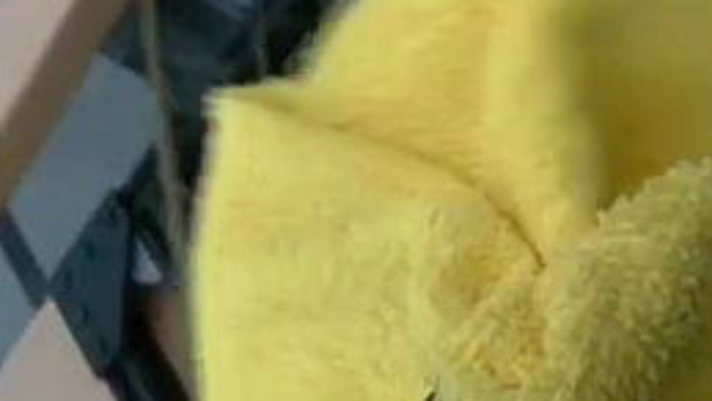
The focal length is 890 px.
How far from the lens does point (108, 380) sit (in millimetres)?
375

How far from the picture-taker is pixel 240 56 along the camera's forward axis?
0.372 meters

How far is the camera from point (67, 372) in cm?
42.7

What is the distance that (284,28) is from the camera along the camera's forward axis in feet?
1.190

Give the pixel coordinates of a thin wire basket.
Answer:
(171, 116)

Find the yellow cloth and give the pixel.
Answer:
(603,308)

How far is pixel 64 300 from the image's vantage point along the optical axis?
409mm

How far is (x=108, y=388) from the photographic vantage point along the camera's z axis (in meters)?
0.374
